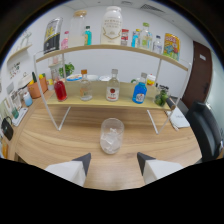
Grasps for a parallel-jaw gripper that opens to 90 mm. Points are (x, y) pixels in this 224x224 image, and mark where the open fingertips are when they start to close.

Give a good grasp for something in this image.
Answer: [[98, 130], [126, 134]]

